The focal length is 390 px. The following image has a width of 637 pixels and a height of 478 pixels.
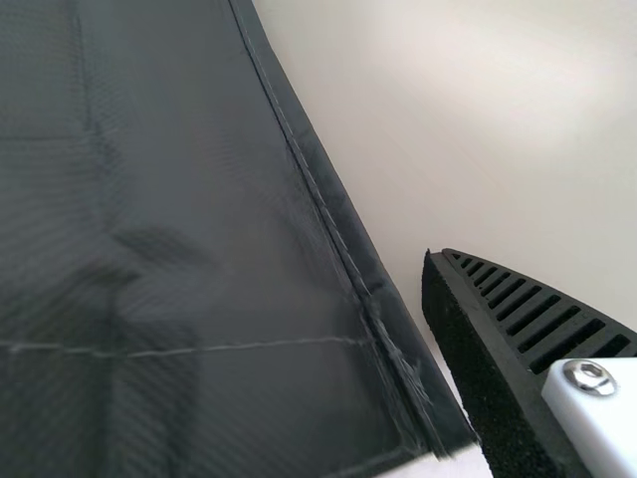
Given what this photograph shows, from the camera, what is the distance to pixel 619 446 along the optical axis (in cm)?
5.2

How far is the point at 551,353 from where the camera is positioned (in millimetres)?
71

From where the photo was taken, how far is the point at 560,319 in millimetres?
78
